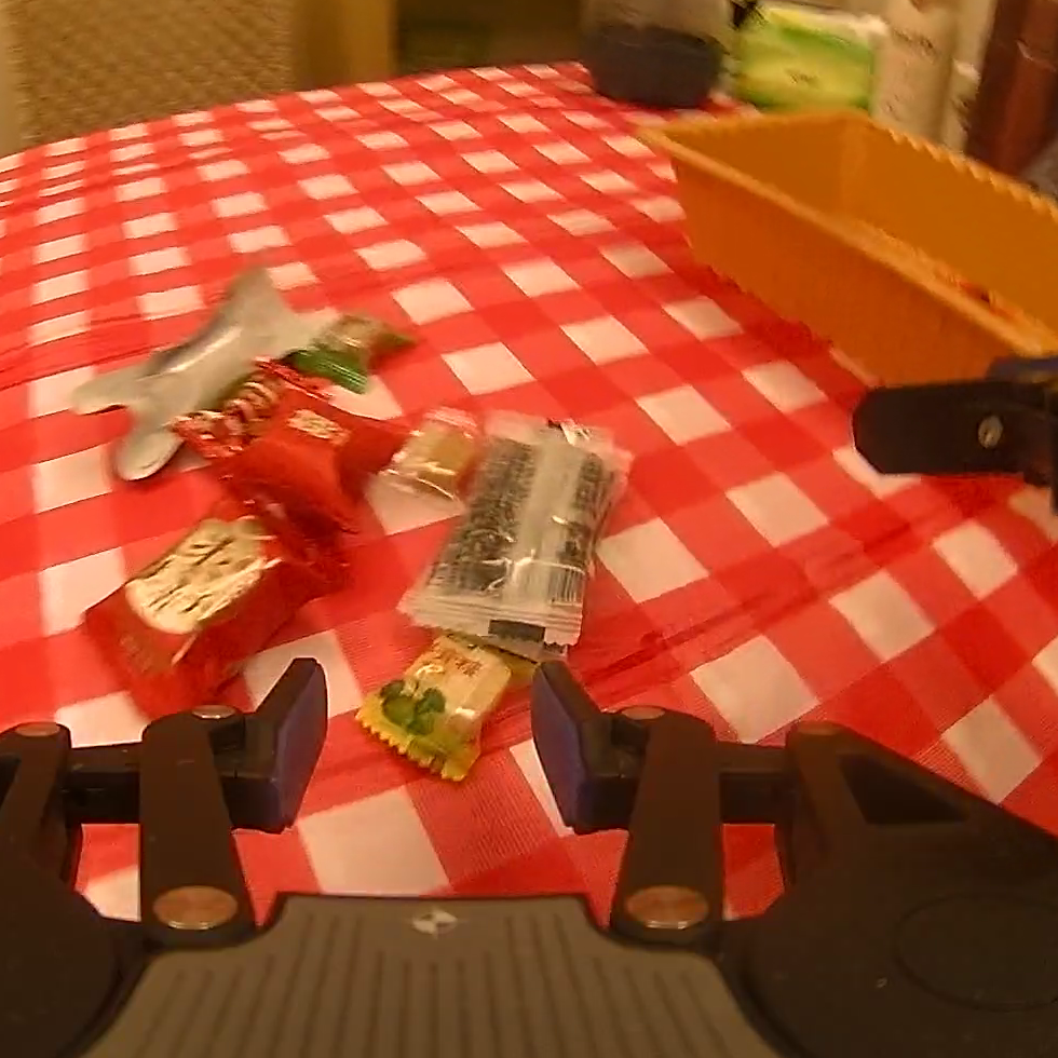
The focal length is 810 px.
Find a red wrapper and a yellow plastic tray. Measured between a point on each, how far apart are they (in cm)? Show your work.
Red wrapper: pixel (180, 628), depth: about 19.0 cm
Yellow plastic tray: pixel (990, 268), depth: about 37.4 cm
Difference across the image: about 41.9 cm
Depth difference = 37.4 - 19.0 = 18.4 cm
Straight-line distance = sqrt(difference across the image^2 + depth difference^2) = sqrt(41.9^2 + 18.4^2) = 45.8 cm
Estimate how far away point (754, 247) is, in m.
0.336
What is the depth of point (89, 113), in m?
1.031
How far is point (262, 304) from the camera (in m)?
0.319
